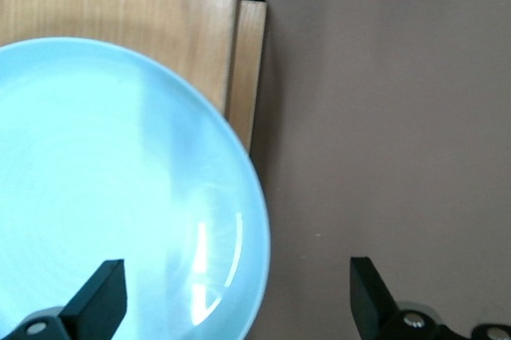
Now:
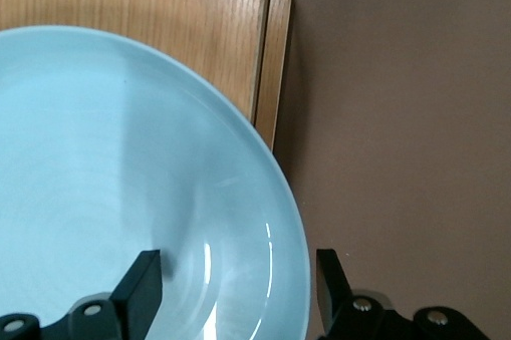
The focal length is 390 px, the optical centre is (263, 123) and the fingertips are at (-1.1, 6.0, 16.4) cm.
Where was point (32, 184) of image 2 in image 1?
[43, 165]
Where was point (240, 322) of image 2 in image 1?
[216, 276]
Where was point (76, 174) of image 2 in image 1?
[81, 157]
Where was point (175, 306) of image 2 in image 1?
[161, 266]
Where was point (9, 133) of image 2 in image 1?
[24, 124]
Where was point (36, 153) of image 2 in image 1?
[47, 140]
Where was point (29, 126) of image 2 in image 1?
[41, 118]
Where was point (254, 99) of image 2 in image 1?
[226, 96]
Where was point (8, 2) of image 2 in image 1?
[23, 16]
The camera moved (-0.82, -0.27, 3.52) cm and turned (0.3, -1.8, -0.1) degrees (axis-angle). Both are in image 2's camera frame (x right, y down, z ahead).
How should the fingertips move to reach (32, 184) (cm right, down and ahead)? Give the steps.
In image 1: (43, 165)
Lens distortion: small
Without the rotation = (43, 165) rotated by (-0.3, 1.8, 0.1) degrees = (59, 166)
Shift in x = 59 - 32 = 27 px
Pixels from centre = 59 - 263 = -204 px
Depth = (focal length * move right - pixels from centre * move ahead) / shift = (390 * (-0.82) - (-204) * 3.52) / 27 = (-319.8 - (-718.08)) / 27 = 398.28 / 27 = 14.8 cm
Right of the camera = (x - centre x) * depth / focal length = (32 - 263) * 14.8 / 390 = -8.8 cm
Down from the camera = (y - centre y) * depth / focal length = (184 - 123) * 14.8 / 390 = 2.3 cm
Offset = (right, down, depth) - fingertips = (-8.8, 2.3, 14.8) - (-1.1, 6.0, 16.4) = (-7.7, -3.7, -1.6) cm
If I closed now, would that point be between the fingertips? no
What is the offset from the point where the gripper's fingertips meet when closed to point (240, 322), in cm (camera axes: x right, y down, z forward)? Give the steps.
In image 1: (216, 276)
Lens distortion: small
Without the rotation = (216, 276) rotated by (-0.3, 1.8, 0.1) degrees = (228, 278)
Shift in y = 278 - 322 = -44 px
Pixels from centre = 278 - 123 = 155 px
Depth = (focal length * move down - pixels from centre * move ahead) / shift = (390 * (-0.27) - 155 * 3.52) / (-44) = (-105.3 - 545.6) / (-44) = -650.9 / (-44) = 14.8 cm
Right of the camera = (x - centre x) * depth / focal length = (240 - 263) * 14.8 / 390 = -0.9 cm
Down from the camera = (y - centre y) * depth / focal length = (322 - 123) * 14.8 / 390 = 7.6 cm
Offset = (right, down, depth) - fingertips = (-0.9, 7.6, 14.8) - (-1.1, 6.0, 16.4) = (0.2, 1.6, -1.6) cm
If I closed now, would that point be between the fingertips? maybe
